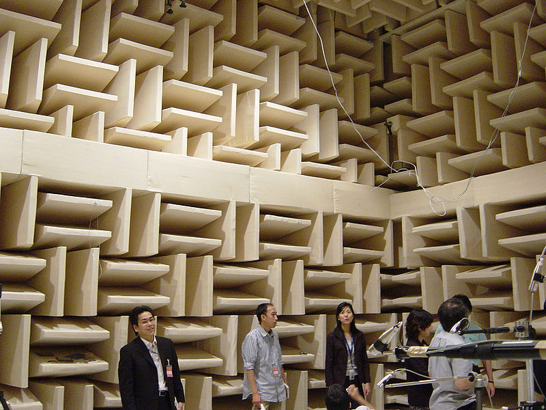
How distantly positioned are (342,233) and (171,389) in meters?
2.53

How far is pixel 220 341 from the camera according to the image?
493 centimetres

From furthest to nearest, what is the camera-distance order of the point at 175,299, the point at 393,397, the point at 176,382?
the point at 393,397, the point at 175,299, the point at 176,382

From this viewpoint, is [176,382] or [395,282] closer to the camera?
[176,382]

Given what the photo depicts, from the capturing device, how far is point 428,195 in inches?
238

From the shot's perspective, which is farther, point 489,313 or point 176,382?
point 489,313

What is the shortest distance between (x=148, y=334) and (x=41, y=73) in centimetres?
200

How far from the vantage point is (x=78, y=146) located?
444cm

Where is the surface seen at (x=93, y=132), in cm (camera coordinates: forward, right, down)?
(459, -133, -54)

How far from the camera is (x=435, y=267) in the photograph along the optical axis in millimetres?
6113

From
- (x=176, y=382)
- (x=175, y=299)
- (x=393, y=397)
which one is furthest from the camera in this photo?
(x=393, y=397)

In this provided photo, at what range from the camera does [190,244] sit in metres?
4.87

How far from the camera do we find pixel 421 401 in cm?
421

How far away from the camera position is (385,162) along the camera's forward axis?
642cm

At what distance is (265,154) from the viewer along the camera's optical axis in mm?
5484

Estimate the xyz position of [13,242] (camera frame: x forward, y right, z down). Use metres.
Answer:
(4.18, -1.75, 0.26)

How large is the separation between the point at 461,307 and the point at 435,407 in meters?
0.61

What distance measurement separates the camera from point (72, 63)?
4512mm

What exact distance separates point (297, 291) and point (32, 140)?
2.54m

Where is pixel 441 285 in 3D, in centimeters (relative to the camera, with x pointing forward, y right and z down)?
(591, 161, 77)

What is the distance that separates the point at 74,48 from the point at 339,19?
310cm

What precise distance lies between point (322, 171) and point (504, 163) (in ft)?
5.51

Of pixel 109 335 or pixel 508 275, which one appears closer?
pixel 109 335
